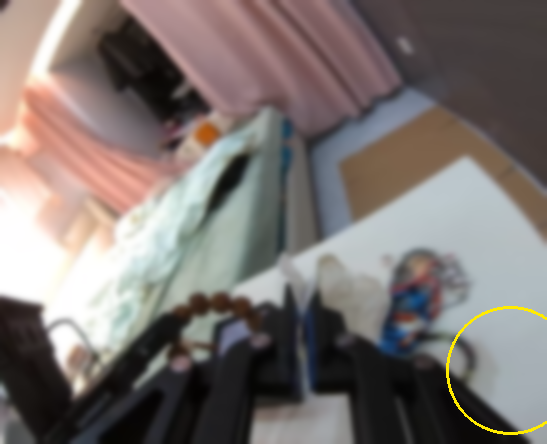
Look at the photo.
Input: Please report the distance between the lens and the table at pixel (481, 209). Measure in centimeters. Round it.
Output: about 21 cm
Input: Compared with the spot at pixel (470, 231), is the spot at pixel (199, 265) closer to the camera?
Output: no
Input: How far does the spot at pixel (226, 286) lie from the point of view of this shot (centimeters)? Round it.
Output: about 50 cm
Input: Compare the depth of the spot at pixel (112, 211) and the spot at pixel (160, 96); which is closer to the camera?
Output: the spot at pixel (160, 96)
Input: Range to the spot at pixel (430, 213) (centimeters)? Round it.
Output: about 27 cm
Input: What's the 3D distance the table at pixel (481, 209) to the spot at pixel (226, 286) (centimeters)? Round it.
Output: about 46 cm
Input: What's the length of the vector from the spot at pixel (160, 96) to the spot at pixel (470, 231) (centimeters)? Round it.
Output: about 241 cm
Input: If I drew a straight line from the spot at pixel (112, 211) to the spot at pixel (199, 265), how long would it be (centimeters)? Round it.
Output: about 216 cm
